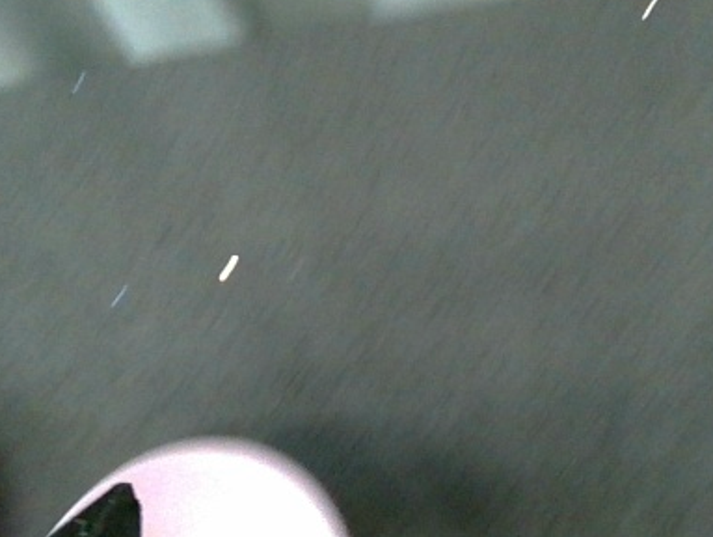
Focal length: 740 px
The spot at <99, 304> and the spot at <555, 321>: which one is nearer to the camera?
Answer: spot at <555, 321>
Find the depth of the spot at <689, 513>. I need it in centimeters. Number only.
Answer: 23.2
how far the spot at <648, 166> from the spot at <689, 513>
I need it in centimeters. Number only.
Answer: 15.4
